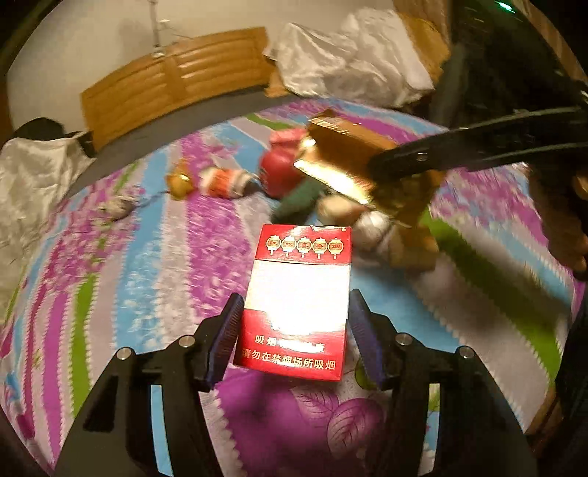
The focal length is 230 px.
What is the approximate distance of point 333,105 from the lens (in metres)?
0.733

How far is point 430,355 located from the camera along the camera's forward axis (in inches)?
2.53

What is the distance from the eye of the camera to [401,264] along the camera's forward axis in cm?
19.4

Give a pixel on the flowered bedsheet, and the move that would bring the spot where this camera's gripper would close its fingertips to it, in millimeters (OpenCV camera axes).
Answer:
(110, 257), offset (-301, -10, 142)

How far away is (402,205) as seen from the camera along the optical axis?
0.484 ft

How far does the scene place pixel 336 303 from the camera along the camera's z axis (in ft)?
0.352

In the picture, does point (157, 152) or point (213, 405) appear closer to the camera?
point (213, 405)

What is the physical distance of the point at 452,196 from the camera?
0.279 metres

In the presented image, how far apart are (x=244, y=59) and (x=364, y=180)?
5.750 feet

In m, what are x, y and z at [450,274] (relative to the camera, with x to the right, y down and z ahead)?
(0.159, 0.033, 0.193)

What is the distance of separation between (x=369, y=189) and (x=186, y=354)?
15.2cm

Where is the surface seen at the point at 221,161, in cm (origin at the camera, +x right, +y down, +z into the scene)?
(-16.5, -17.9, 45.4)

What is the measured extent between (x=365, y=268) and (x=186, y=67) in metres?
1.777

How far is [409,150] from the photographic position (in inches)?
3.55

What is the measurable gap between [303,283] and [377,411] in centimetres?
11.2

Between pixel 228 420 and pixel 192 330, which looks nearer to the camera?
pixel 228 420

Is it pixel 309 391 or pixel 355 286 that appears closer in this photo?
pixel 309 391

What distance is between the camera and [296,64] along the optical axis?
3.363 feet
